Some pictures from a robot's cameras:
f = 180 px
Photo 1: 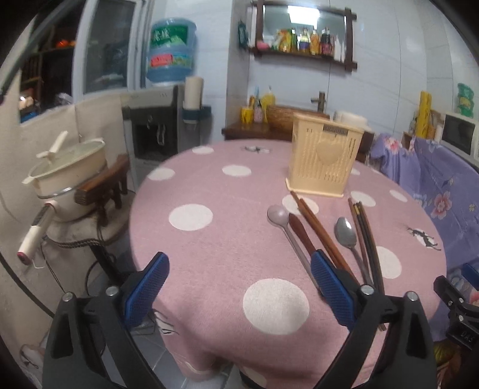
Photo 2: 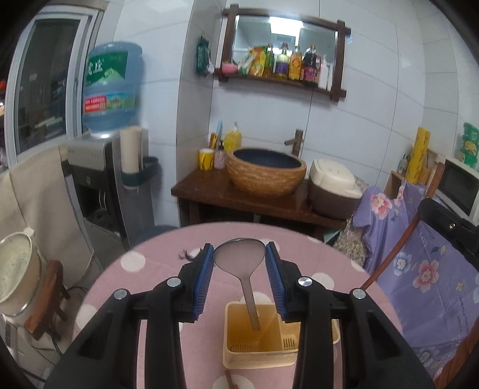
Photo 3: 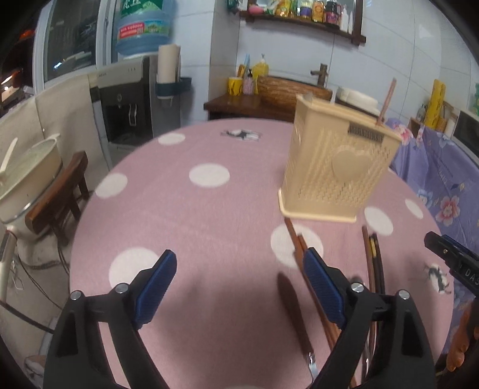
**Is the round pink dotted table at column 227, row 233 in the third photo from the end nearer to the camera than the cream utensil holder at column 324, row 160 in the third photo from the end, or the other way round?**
Going with the round pink dotted table.

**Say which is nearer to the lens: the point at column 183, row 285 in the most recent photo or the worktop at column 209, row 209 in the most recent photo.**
Closer: the point at column 183, row 285 in the most recent photo

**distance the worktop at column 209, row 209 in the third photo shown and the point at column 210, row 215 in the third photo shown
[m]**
They're about 0.013 m apart.

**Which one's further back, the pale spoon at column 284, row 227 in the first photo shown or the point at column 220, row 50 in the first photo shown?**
The point at column 220, row 50 in the first photo shown, it's more distant.

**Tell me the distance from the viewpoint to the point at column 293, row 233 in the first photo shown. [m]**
About 0.262 m from the camera.

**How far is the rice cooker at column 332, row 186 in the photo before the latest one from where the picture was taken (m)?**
0.618 m, roughly.

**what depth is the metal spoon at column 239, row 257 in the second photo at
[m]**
It's about 0.119 m away.

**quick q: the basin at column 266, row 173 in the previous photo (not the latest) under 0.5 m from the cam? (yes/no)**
no

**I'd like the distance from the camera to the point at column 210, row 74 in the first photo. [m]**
0.859 m or so.

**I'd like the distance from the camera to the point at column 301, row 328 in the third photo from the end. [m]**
About 0.139 m from the camera.

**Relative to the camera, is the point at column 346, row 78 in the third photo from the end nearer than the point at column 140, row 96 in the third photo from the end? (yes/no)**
no

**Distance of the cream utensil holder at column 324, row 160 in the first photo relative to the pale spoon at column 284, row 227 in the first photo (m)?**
They're about 0.164 m apart.

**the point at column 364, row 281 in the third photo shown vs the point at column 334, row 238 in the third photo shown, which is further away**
The point at column 334, row 238 in the third photo shown, by depth.

